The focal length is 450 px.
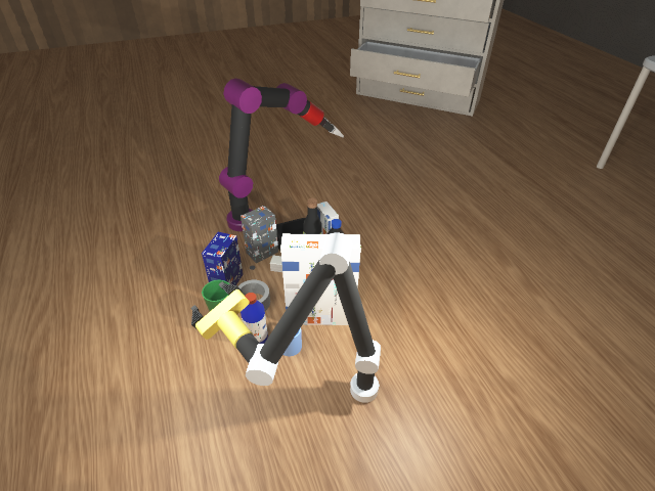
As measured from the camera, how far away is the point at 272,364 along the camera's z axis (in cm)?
86.2

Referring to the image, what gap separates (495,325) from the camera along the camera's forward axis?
1323mm

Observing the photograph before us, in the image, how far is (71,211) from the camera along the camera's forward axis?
1.709 meters

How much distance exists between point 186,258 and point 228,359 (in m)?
0.446

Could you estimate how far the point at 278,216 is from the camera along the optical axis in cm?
169.6

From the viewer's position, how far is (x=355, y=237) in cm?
114.7

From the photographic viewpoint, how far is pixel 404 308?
53.91 inches

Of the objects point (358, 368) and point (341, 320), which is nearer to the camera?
point (358, 368)

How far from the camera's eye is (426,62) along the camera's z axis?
6.843 ft

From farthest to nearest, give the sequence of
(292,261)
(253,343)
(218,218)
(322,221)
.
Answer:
(218,218) → (322,221) → (292,261) → (253,343)

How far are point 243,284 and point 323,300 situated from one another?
10.87 inches

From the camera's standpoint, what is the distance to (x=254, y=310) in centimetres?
118.0

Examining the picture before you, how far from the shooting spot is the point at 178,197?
1777mm

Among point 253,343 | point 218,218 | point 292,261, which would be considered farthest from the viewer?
point 218,218

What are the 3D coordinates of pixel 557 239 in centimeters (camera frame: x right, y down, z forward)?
(81.5, -2.0, 161.0)

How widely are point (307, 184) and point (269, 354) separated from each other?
3.588 ft

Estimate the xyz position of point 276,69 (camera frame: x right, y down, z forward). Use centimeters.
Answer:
(-30.9, -107.7, 277.0)

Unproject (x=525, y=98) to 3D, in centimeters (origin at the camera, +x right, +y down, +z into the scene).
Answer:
(108.3, -80.3, 248.3)

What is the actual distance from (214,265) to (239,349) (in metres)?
0.472

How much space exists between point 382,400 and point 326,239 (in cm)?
50.8

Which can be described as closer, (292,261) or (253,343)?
(253,343)

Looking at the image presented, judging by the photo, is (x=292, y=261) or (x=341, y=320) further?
(x=341, y=320)

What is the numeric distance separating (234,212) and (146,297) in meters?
0.412
